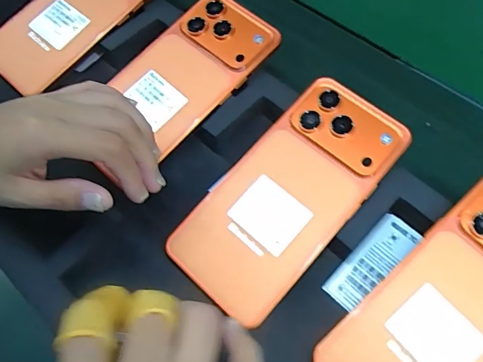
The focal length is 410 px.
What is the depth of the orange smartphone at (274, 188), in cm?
25.8
